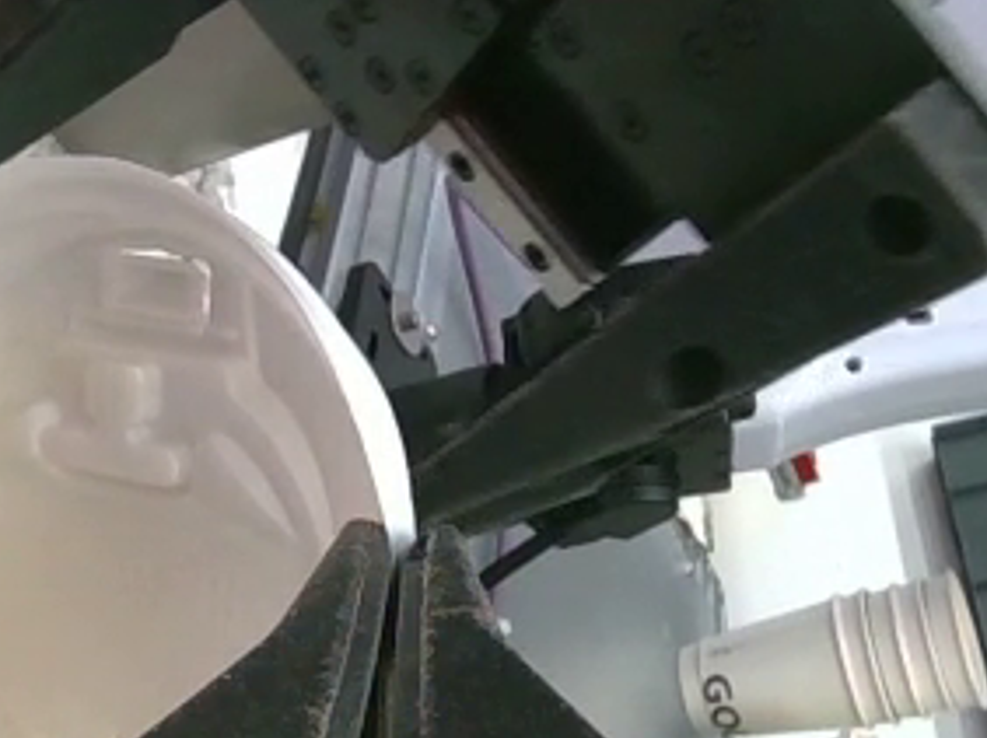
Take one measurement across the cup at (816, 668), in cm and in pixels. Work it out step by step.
Physical size: about 18.7 cm
Endpoints: (685, 695), (977, 636)
Apparent size = sqrt((977 - 685)^2 + (695 - 636)^2) = 298 px
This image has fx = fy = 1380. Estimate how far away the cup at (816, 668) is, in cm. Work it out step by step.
Distance = focal length * physical size / apparent size = 1380 * 18.7 / 298 = 86.6 cm
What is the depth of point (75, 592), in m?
0.177
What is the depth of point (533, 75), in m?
0.222
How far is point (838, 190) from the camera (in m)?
0.157
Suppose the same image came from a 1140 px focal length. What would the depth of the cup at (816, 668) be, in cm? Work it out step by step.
Distance = focal length * physical size / apparent size = 1140 * 18.7 / 298 = 71.5 cm
